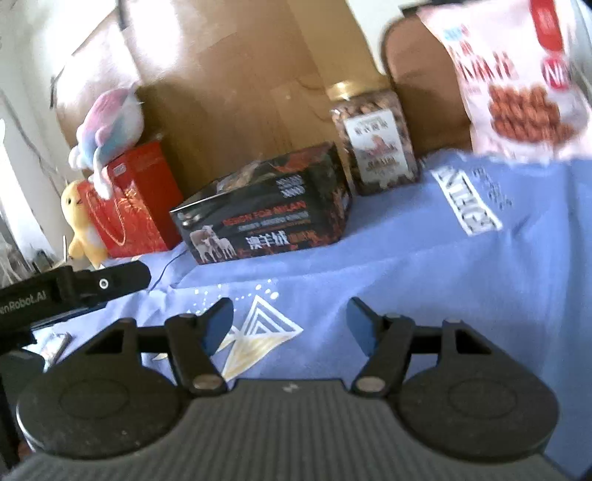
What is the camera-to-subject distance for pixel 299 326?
0.20m

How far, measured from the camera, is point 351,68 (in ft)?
1.19

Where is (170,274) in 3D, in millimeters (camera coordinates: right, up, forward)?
(-162, -50, 353)

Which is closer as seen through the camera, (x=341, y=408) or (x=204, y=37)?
(x=341, y=408)

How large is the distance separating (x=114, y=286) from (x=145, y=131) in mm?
496

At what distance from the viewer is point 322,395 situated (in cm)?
5.2

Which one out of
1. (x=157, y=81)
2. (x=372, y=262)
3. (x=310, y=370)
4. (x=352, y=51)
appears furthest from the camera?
(x=157, y=81)

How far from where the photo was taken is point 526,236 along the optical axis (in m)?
0.15

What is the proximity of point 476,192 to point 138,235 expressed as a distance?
53.5 cm

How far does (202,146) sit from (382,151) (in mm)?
335

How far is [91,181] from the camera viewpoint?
439mm

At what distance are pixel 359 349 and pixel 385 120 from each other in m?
0.27

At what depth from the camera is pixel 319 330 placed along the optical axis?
18.4cm

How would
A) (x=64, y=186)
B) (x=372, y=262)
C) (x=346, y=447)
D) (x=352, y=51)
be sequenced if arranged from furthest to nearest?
(x=64, y=186)
(x=352, y=51)
(x=372, y=262)
(x=346, y=447)

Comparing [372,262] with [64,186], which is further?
[64,186]

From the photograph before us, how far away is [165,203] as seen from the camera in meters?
0.47

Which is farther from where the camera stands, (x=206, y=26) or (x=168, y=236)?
(x=168, y=236)

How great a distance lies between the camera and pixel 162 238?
0.46m

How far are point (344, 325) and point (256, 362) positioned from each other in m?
0.07

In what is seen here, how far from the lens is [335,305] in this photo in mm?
198

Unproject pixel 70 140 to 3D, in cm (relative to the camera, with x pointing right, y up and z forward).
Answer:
(-59.8, 26.6, 54.3)

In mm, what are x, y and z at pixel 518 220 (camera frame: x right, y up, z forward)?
(191, 14, 172)

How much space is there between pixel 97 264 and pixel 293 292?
0.57 m
